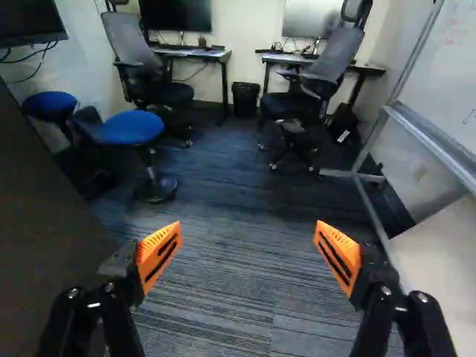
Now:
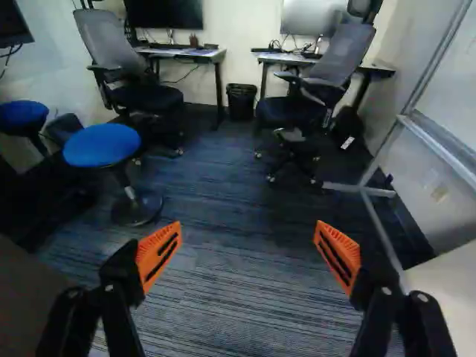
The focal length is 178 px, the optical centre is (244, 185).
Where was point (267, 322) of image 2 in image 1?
[271, 276]
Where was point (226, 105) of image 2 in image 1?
[231, 103]
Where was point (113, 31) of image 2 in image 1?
[133, 32]
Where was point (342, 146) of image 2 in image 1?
[338, 139]
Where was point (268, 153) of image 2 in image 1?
[270, 145]
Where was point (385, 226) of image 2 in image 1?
[375, 206]
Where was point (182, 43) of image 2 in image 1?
[191, 44]
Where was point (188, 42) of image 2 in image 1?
[197, 44]
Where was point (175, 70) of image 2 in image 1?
[185, 69]
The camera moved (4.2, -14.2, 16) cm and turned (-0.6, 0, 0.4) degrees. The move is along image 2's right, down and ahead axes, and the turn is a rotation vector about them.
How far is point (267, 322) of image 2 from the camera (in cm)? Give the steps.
Match in image 1: (271, 276)
Lens distortion: small
Corrected for the turn = (271, 276) rotated by (0.6, 0, -0.4) degrees = (271, 273)
Disparity in y = 273 − 322 = -49 px
Pixels from centre = 273 − 185 = 88 px
Depth = (focal length × move down − pixels from centre × move ahead) / disparity = (178 × (-14.2) − 88 × 16) / (-49) = (-2527.6 − 1408) / (-49) = -3935.6 / (-49) = 80.3 cm
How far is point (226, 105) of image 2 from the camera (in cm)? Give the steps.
Match in image 1: (231, 103)
Lens distortion: small
Corrected for the turn = (231, 103) rotated by (0.6, 0, -0.4) degrees = (230, 101)
Disparity in x = 230 − 226 = 4 px, too small to triangulate
Estimated depth ≈ 251.6 cm
